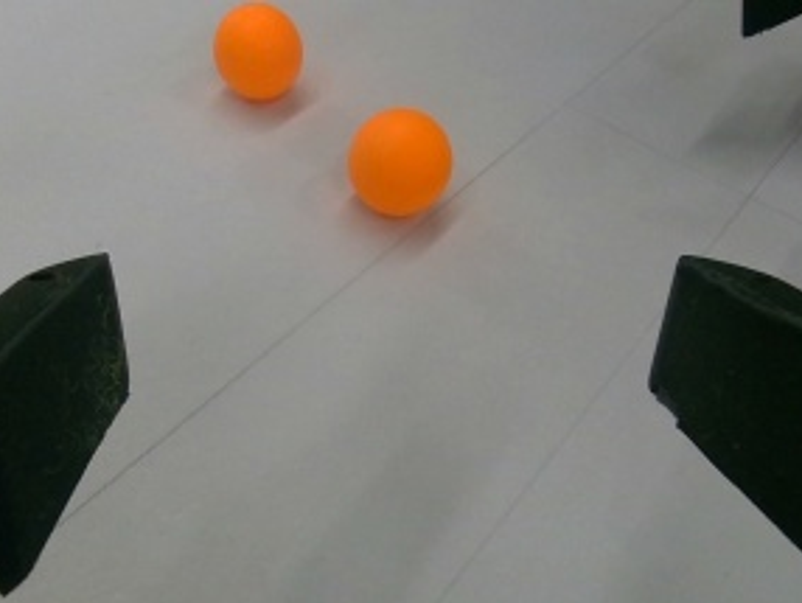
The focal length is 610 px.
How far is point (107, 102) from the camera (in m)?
0.283
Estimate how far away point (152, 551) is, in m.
0.169
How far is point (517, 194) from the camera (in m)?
0.258
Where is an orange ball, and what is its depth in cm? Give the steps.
Position in the image: (256, 37)
Edges: (214, 51), (301, 51)
Span in pixels = 301 - 214 = 87 px
True span ≈ 3.8 cm
Depth = focal length · true span / span in pixels = 610 · 3.8 / 87 = 26.6 cm
